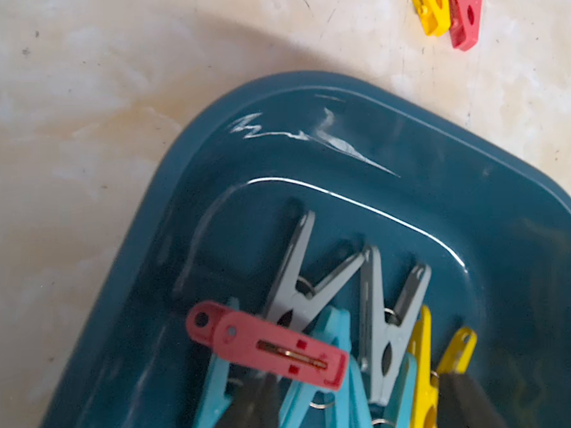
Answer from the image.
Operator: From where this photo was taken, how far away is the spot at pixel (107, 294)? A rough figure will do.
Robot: approximately 4 inches
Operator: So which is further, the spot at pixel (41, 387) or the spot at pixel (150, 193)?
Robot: the spot at pixel (41, 387)
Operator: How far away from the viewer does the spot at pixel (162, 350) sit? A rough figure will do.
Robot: approximately 6 inches
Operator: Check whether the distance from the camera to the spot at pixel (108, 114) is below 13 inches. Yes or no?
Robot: yes
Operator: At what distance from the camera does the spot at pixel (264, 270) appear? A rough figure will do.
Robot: approximately 7 inches
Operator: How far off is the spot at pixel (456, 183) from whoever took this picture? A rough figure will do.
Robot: approximately 6 inches
